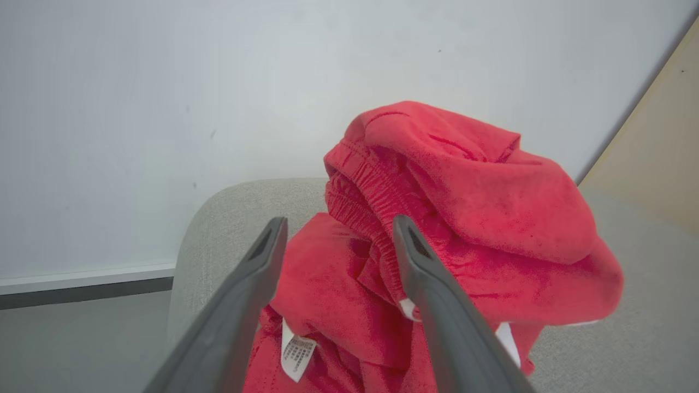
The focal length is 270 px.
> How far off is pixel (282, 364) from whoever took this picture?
Its depth is about 13.2 cm.
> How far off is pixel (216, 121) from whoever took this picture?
Its depth is about 41.5 cm.
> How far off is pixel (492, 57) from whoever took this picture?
Its depth is about 48.7 cm.
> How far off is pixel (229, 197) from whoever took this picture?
Its depth is about 26.0 cm.
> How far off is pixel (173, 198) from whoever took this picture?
Its depth is about 46.7 cm.
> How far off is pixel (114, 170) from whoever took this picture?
Its depth is about 40.6 cm.
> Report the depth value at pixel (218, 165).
The depth is 45.8 cm.
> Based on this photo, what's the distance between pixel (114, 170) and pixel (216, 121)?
roughly 17.5 cm
